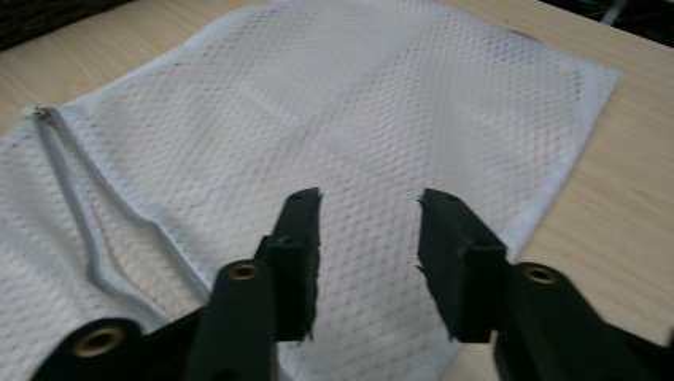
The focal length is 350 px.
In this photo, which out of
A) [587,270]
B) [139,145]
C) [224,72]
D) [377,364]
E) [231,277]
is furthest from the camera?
[224,72]

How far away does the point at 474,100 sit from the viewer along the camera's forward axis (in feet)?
0.804

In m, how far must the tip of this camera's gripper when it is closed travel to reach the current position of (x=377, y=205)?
0.081

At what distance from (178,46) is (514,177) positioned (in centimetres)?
27.0

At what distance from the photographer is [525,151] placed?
0.218 metres

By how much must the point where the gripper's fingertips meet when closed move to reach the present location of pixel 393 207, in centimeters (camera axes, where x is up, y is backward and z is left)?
(-0.3, -7.9, -2.3)

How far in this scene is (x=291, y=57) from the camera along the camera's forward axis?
0.270 meters

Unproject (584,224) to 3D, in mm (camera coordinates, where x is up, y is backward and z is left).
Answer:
(-19, -191, -138)

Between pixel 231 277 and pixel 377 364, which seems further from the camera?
pixel 377 364

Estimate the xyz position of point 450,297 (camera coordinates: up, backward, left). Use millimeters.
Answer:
(-25, -79, -26)

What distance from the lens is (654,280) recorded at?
17.4 cm

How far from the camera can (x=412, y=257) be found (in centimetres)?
17.4

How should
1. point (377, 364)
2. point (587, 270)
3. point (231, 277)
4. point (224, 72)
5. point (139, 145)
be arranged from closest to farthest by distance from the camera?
1. point (231, 277)
2. point (377, 364)
3. point (587, 270)
4. point (139, 145)
5. point (224, 72)

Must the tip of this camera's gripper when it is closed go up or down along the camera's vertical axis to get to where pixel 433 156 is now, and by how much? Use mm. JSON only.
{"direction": "up", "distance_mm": 27}

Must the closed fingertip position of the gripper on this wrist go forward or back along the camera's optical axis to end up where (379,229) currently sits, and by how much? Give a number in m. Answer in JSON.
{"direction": "forward", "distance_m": 0.071}

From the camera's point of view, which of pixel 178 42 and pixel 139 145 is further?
pixel 178 42

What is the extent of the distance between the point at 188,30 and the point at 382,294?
27.2cm

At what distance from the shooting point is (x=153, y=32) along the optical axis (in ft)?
0.959

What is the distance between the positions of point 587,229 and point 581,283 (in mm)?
34

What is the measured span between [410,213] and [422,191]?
1.7cm

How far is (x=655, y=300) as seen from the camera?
0.168m

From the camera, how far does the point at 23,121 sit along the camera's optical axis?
0.233 meters

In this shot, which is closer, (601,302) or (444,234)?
(444,234)

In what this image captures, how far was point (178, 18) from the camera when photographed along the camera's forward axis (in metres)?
0.305

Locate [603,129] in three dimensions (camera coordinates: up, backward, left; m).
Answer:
(0.041, -0.231, -0.180)

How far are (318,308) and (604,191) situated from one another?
0.181 metres

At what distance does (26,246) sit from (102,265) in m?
0.046
